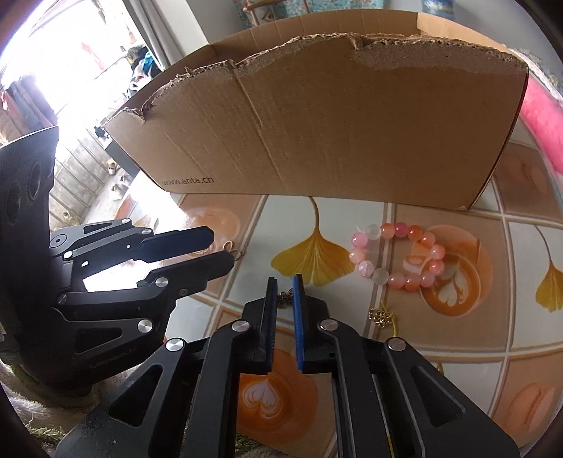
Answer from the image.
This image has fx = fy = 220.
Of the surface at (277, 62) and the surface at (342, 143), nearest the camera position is the surface at (277, 62).
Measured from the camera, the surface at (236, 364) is 6.5 centimeters away.
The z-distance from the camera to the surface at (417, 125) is 7.9 centimeters.
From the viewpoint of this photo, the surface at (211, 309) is 13.6 centimeters away.
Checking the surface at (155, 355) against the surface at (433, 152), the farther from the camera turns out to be the surface at (433, 152).
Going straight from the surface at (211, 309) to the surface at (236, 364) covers 7.9 centimeters.
